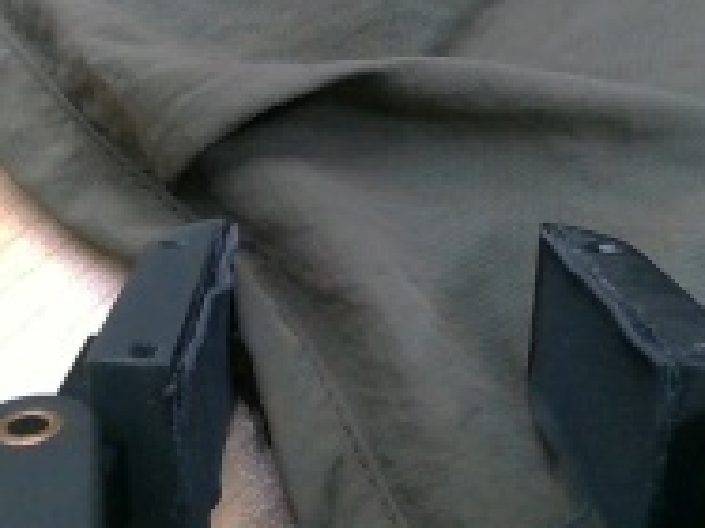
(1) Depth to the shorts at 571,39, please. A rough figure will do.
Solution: Looks like 13 centimeters.
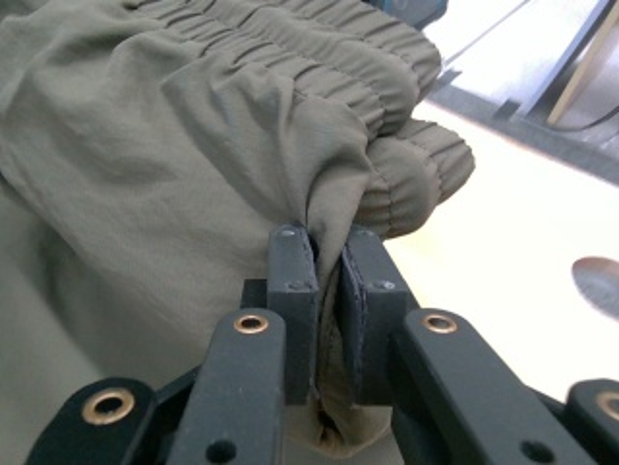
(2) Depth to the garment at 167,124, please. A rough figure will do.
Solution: Looks like 12 centimeters.
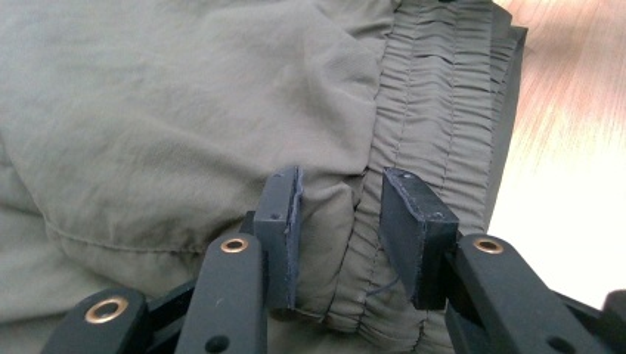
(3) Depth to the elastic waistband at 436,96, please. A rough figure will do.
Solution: Looks like 16 centimeters.
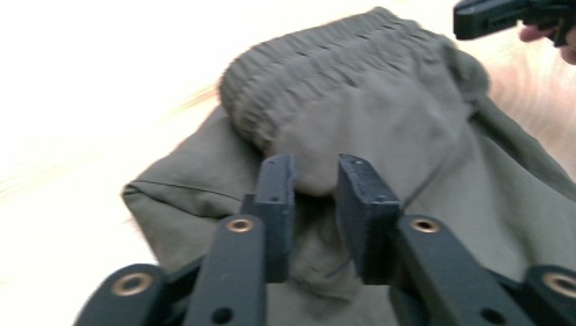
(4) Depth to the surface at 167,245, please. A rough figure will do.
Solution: Looks like 13 centimeters.
